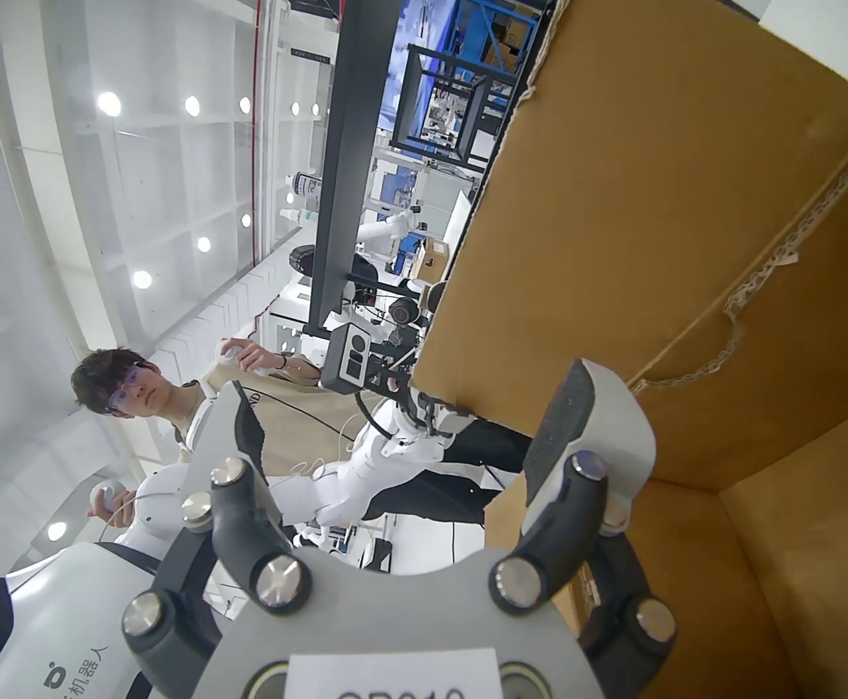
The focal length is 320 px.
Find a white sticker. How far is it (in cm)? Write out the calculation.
Pixel: (446, 673)
Edges: (288, 673), (499, 673)
Apparent size = 499 - 288 = 211 px
True size: about 3.7 cm
Distance = focal length * true size / apparent size = 320 * 3.7 / 211 = 5.6 cm
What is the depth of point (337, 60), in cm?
47.3
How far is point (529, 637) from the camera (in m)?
0.057
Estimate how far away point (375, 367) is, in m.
0.335
